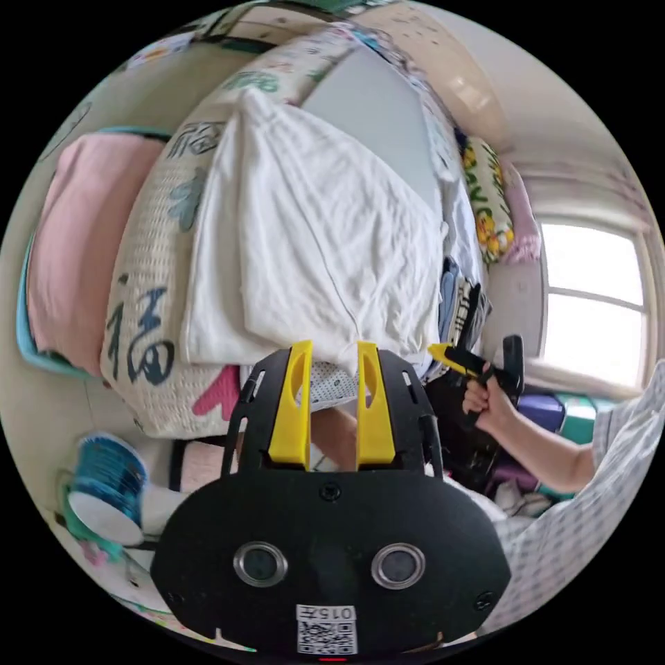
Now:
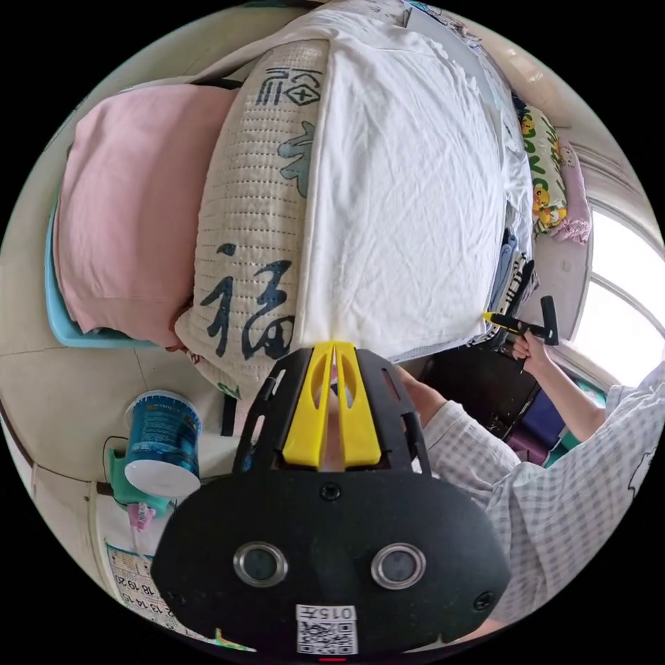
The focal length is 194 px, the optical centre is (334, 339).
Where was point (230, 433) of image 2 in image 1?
[177, 488]
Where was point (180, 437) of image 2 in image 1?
[123, 483]
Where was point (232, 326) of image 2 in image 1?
[121, 349]
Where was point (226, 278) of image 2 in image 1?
[120, 304]
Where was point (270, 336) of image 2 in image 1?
[148, 360]
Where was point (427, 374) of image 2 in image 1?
hidden
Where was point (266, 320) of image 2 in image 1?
[144, 344]
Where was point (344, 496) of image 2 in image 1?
on the gripper
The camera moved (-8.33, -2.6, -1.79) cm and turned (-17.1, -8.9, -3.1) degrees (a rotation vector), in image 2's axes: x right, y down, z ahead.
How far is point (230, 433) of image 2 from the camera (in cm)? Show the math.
In image 1: (177, 488)
Lens distortion: too large to triangulate
Depth by eye ≈ 66.7 cm
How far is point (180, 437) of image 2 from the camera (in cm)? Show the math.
In image 1: (123, 483)
Lens distortion: too large to triangulate
Depth by eye ≈ 42.5 cm
